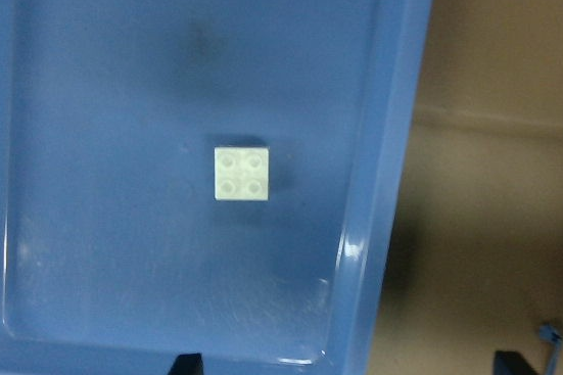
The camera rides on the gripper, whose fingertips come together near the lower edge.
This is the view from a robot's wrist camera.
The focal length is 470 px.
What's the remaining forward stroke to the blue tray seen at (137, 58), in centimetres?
16.9 centimetres
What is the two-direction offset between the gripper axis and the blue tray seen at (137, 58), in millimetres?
left by 130 millimetres, up by 127 millimetres
